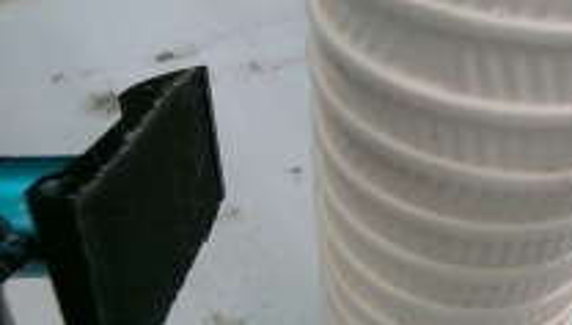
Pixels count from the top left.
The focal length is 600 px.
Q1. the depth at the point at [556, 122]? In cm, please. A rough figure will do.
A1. 9

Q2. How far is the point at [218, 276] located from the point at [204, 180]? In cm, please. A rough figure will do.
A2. 25

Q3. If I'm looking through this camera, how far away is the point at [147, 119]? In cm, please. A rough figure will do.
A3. 9

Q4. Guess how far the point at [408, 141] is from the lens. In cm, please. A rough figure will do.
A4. 10

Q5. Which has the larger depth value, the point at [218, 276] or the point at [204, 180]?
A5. point at [218, 276]

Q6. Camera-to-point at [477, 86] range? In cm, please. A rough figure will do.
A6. 9

